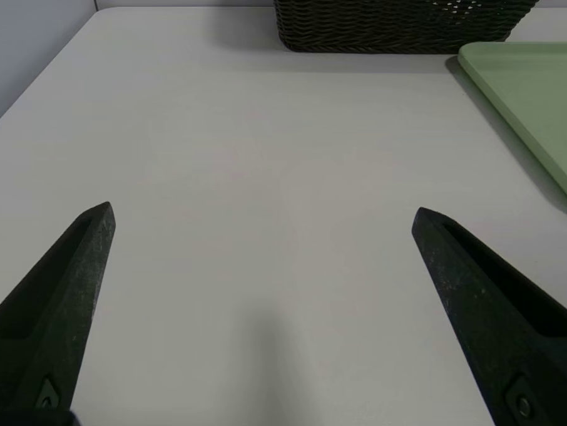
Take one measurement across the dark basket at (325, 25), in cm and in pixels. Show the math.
Real span ≈ 23.4 cm
Edges: (278, 26), (514, 26)
Span in the image = 514 - 278 = 236 px
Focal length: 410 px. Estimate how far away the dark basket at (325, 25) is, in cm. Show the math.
Distance from the camera = focal length · real span / span in the image = 410 · 23.4 / 236 = 40.7 cm
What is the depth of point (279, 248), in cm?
23.4
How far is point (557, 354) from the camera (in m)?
0.070
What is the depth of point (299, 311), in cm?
20.3
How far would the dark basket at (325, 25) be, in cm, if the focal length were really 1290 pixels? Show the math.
Distance from the camera = focal length · real span / span in the image = 1290 · 23.4 / 236 = 127.9 cm
